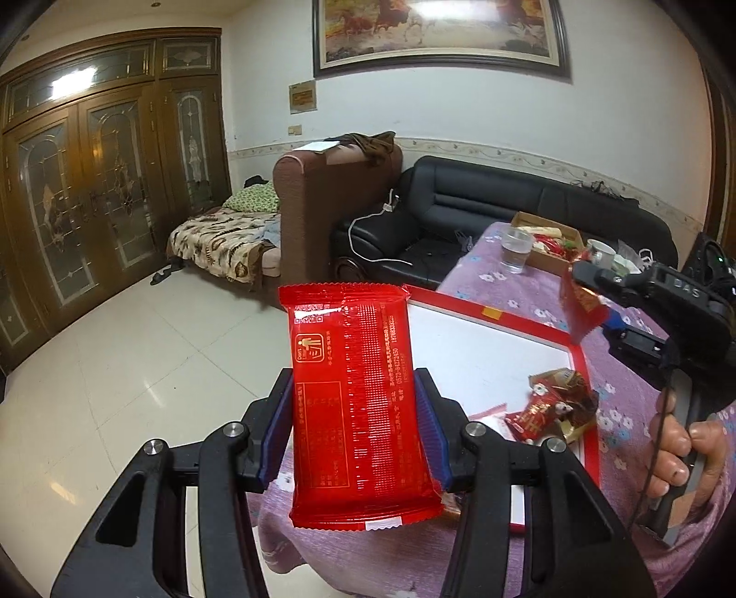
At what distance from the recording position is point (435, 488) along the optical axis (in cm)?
8.9

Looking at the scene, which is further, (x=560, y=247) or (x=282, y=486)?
(x=560, y=247)

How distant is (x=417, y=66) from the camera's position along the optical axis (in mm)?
1408

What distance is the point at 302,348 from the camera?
0.380 ft

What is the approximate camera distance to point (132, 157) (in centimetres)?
178.9

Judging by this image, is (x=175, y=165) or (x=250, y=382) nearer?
(x=250, y=382)

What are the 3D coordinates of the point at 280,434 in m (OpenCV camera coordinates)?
(-0.024, 0.043, 0.083)

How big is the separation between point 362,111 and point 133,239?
2.386m

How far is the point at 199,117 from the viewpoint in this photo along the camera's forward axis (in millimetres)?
2231

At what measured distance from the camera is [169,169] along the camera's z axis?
219.8 centimetres

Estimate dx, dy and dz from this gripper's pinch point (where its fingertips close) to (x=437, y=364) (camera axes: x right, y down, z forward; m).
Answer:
(0.093, 0.034, 0.170)

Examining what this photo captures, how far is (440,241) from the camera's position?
155.3 centimetres

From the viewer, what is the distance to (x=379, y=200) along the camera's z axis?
164.1 cm

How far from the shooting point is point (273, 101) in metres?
2.148

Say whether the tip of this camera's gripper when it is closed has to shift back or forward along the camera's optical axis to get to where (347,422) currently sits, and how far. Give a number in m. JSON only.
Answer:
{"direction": "back", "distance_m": 0.029}

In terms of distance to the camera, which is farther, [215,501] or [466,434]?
[466,434]

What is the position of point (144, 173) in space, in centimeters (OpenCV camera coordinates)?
(-202.2, -124.0, 197.0)

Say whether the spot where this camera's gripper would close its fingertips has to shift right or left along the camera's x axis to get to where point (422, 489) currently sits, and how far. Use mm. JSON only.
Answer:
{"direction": "right", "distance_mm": 26}

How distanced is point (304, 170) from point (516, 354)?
1.137 m

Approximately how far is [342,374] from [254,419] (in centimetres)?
4.2

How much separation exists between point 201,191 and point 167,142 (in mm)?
714

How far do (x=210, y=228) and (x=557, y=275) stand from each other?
224.3 cm

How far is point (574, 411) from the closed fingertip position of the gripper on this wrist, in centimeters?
22.0

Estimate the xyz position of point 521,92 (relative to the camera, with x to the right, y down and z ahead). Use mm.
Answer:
(1037, -1297, 1160)

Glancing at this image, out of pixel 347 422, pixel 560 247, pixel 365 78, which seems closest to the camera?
pixel 347 422

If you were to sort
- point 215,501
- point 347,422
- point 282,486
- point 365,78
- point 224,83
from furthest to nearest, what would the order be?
1. point 224,83
2. point 365,78
3. point 282,486
4. point 347,422
5. point 215,501

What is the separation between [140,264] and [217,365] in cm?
181.9
